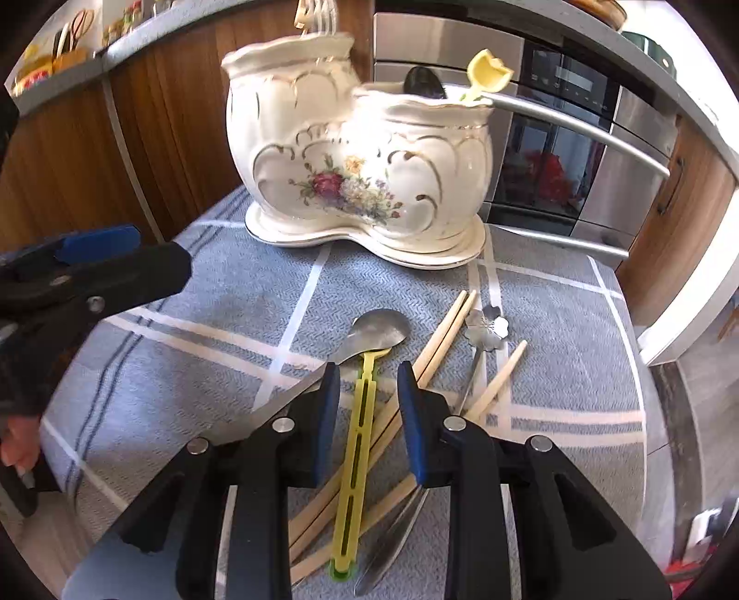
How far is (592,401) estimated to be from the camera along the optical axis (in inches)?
4.96

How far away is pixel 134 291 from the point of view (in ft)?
0.22

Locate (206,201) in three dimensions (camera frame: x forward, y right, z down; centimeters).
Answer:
(44.4, -29.5, -18.9)

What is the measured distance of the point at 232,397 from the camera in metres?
0.14

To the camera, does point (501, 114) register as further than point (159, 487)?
Yes

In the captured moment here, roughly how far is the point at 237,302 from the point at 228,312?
0.01 m

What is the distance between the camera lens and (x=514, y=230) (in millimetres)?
411

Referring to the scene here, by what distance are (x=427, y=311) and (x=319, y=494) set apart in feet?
0.40

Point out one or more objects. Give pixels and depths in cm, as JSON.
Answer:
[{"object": "yellow utensil", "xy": [356, 466], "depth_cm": 10.8}, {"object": "grey cloth", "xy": [231, 323], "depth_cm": 16.9}, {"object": "ceramic holder", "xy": [351, 153], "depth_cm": 13.7}]

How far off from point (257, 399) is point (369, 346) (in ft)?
0.22

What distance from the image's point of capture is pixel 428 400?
0.311 feet

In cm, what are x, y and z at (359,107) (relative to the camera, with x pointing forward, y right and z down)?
(12.4, -0.4, -10.2)

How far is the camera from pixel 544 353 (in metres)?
0.15

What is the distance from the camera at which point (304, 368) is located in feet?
0.49

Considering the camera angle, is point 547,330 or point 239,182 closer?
point 547,330

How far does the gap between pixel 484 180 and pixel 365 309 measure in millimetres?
108

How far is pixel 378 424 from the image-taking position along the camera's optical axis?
12.7 centimetres

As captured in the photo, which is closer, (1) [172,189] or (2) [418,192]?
(2) [418,192]
